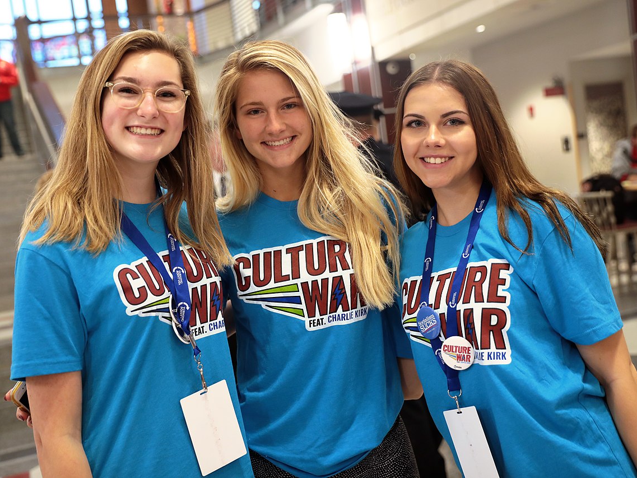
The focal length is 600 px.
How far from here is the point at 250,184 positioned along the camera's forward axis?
169 cm

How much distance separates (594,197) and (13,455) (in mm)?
5659

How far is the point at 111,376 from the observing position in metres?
1.26

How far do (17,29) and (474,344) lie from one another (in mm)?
8114

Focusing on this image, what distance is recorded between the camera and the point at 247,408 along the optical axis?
155 cm

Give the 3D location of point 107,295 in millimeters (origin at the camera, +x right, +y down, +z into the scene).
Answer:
(-433, 116, 1240)

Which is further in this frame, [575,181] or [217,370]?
[575,181]

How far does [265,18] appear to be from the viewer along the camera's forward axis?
1221cm

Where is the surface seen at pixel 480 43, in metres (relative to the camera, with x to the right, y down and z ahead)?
(3.11, -3.73, 11.38)

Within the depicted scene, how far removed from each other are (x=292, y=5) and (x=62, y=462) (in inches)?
437

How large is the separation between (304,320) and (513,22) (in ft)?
30.6

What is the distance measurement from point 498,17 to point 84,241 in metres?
8.52

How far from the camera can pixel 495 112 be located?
1.42 metres

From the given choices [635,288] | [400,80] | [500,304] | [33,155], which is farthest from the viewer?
[400,80]

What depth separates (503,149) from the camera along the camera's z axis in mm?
1417

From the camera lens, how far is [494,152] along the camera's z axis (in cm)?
141

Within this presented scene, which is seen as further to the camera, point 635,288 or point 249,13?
point 249,13

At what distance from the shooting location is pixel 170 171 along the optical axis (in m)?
1.60

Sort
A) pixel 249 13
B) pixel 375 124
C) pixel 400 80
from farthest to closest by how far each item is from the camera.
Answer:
1. pixel 249 13
2. pixel 400 80
3. pixel 375 124

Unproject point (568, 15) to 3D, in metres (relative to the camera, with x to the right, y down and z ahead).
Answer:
(4.07, -3.63, 9.67)

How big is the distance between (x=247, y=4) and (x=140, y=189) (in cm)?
1264

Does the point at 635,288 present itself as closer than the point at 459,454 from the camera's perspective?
No

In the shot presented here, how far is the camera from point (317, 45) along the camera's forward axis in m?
10.9
